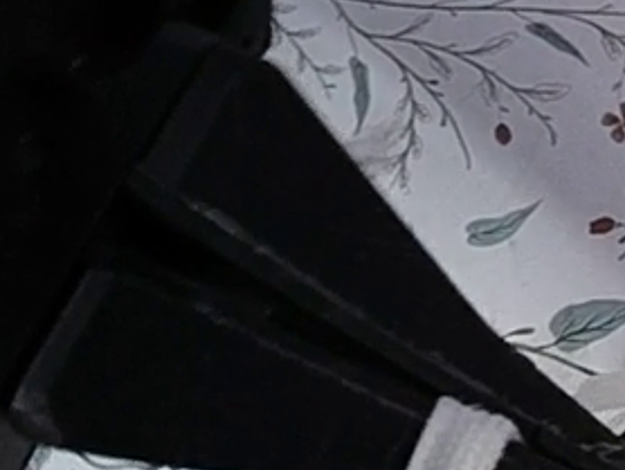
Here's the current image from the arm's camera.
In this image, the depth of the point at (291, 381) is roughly 82 millimeters.
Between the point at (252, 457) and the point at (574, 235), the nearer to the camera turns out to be the point at (252, 457).
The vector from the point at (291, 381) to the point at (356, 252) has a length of 16 millimeters.
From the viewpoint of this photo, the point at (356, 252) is 87 millimeters away.
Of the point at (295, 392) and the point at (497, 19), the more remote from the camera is the point at (497, 19).
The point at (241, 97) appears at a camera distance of 85 millimeters.
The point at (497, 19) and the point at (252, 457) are 228 millimeters apart.
